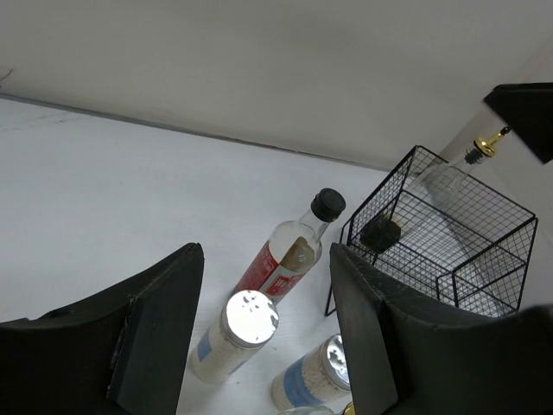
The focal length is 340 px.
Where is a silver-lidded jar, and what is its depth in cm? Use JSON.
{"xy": [246, 324], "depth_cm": 33.1}
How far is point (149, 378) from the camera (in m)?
0.088
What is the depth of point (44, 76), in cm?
56.4
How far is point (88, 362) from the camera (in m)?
0.061
